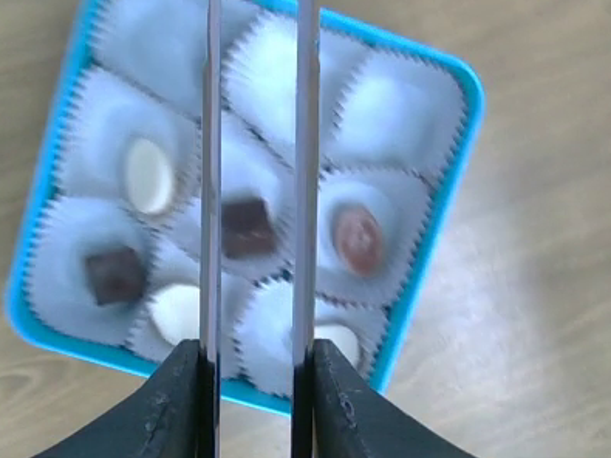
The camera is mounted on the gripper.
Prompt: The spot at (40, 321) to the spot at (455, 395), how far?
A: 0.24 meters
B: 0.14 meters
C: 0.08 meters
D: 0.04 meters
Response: A

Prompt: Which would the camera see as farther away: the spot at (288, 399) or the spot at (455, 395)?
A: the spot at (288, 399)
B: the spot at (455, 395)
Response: B

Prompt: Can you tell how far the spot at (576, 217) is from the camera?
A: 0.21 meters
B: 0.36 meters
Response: B

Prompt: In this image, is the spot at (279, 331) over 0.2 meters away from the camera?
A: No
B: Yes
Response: B

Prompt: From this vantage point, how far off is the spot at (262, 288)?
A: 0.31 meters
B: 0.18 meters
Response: A

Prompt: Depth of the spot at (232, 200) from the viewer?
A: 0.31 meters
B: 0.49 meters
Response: A

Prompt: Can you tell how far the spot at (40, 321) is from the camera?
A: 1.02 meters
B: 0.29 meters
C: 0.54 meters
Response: B

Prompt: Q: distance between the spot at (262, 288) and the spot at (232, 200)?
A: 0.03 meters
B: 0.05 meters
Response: B

